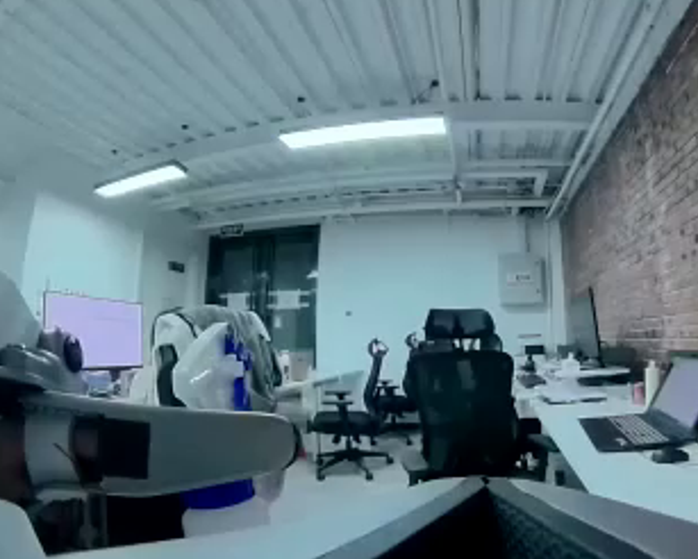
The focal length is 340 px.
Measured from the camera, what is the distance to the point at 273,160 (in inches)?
134.54

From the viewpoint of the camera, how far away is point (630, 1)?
112.6 centimetres

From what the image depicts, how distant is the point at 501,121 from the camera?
219.5 centimetres

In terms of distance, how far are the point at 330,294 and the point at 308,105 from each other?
6.737 feet

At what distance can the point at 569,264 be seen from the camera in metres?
2.913

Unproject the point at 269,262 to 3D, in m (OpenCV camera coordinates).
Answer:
(-0.956, -0.203, 4.376)

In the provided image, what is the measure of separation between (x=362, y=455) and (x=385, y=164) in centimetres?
254.2

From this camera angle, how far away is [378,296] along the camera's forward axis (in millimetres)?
3841

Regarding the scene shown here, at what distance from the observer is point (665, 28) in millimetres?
934

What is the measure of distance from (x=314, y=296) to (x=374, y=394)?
1704mm

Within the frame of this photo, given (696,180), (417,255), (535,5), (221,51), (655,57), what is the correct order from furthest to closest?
(417,255) > (221,51) > (535,5) > (655,57) > (696,180)

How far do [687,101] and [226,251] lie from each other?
477.6cm

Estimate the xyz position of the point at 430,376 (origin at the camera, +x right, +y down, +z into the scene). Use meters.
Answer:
(0.338, 0.425, 1.448)

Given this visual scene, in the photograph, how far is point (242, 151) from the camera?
2978 millimetres

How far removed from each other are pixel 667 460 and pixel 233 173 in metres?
4.029

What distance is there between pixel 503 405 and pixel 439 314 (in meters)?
0.525

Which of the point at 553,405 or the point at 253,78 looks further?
the point at 253,78

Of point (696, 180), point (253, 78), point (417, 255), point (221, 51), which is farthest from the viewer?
point (417, 255)

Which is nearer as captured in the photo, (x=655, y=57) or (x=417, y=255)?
(x=655, y=57)

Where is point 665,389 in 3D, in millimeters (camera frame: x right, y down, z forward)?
(997, 376, 763)

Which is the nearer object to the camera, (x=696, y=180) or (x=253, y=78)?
(x=696, y=180)

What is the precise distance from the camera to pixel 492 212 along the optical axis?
3.551 meters

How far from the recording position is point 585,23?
1385 mm
